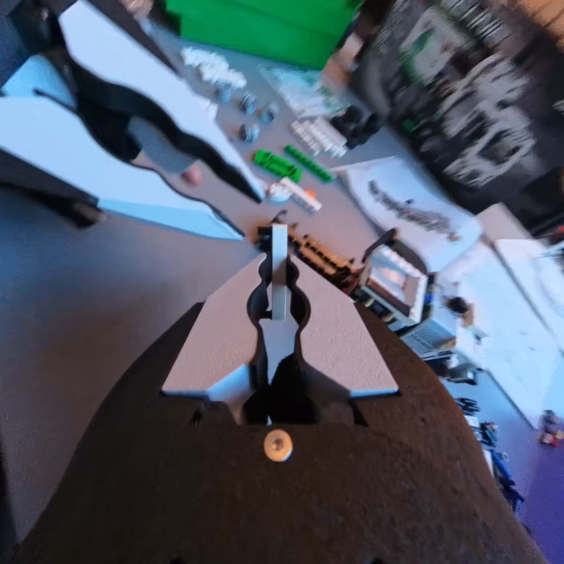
9.1 cm: is the truck chassis at pixel <317, 256> farther than that from the camera?
Yes
Is the spot at pixel <548, 224> in front of the spot at pixel <89, 322>, as seen from the camera?
No
Give me the range from the camera to the spot at pixel <72, 81>. Give it in centimetres. Roughly is fine.
10 cm
Check if the spot at pixel <503, 104> is closer to camera than the spot at pixel <321, 499>.
No
Tell me how far it is between the spot at pixel <72, 81> and the truck chassis at pixel <317, 256>. Give it in centimetres. Roughly is fine.
18 cm
Please estimate how far the spot at pixel <146, 16> lies from the spot at pixel <398, 383>. Give it in centimetres. Roughly is fine.
51 cm
Need the farther of the spot at pixel <146, 16> and the spot at pixel <398, 383> from the camera.
The spot at pixel <146, 16>
distance the spot at pixel <89, 322> and the spot at pixel <548, 224>
Give it in centimetres. Roughly is fine.
166 cm
